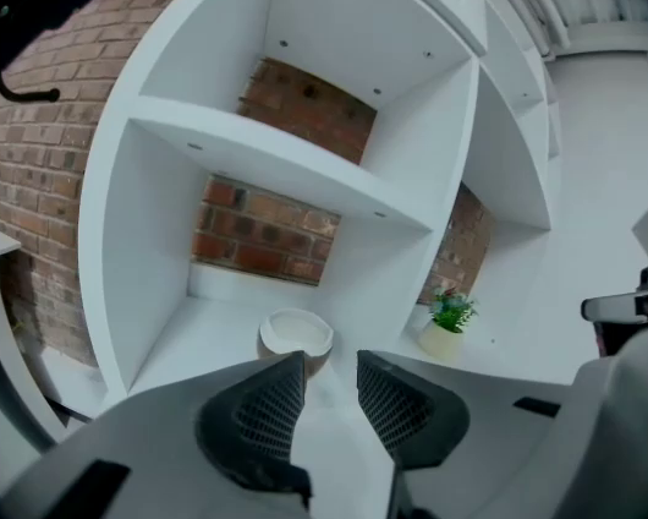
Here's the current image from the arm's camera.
how far away is pixel (276, 282) from the camera in this shot
A) 335.8 cm
B) 37.7 cm
C) 162.0 cm
D) 78.2 cm
B)
how far away is the white shelf @ (174, 334) from the camera in this shot
A) 95.8 cm
B) 44.9 cm
C) 21.1 cm
C)
how far away is pixel (492, 324) from the camera in this shot
A) 55.2 cm
B) 88.4 cm
A)
how far away is pixel (460, 291) from the camera in this shot
A) 79.1 cm
B) 626.0 cm
C) 314.1 cm
D) 157.6 cm
A)
how far away is pixel (415, 119) from the camera in this shot
A) 21.2 cm
B) 4.2 cm
C) 7.2 cm
D) 12.4 cm
A)
how far away is pixel (374, 324) from the camera in this shot
A) 12.7 cm
B) 20.8 cm
B)
Range to pixel (242, 153)?
A) 11.7 cm
B) 6.0 cm
A)
